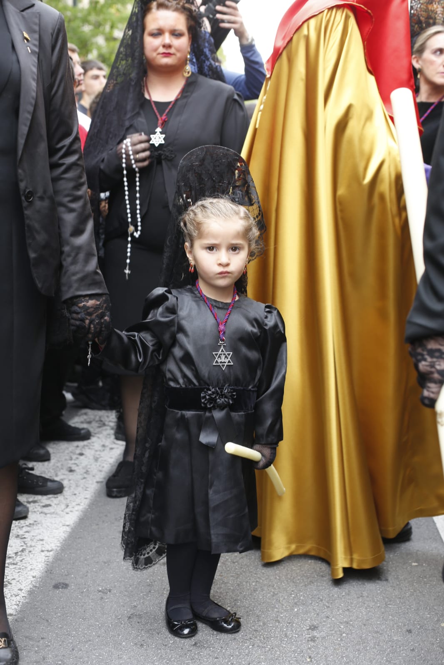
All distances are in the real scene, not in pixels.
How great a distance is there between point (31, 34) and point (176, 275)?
88 cm

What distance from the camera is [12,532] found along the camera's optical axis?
3463 mm

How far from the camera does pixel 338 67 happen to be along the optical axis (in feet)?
9.87

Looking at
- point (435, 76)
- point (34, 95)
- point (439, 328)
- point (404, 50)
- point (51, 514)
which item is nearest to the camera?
point (439, 328)

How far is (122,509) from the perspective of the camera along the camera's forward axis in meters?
3.72

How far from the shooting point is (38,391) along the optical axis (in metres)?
2.48

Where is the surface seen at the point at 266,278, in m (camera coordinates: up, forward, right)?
(0.22, 3.22, 0.18)

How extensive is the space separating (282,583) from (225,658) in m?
0.55

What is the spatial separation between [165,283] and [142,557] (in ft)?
3.10

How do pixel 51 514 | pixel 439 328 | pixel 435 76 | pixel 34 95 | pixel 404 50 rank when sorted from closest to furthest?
pixel 439 328 < pixel 34 95 < pixel 404 50 < pixel 51 514 < pixel 435 76

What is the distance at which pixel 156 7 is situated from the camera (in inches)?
143

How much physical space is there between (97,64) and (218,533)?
5.92 meters

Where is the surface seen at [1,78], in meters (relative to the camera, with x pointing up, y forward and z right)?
(0.72, 2.25, -0.63)

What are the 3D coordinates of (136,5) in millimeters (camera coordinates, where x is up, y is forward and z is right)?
(1519, 3678, -395)

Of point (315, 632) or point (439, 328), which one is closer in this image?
point (439, 328)

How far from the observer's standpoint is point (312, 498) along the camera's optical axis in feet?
10.2

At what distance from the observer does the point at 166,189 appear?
12.0 feet

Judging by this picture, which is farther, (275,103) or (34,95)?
(275,103)

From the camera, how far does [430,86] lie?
4488mm

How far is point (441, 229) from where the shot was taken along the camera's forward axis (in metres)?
1.71

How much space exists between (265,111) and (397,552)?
189 cm

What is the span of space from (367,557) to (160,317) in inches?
49.1

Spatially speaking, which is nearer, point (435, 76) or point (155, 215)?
point (155, 215)
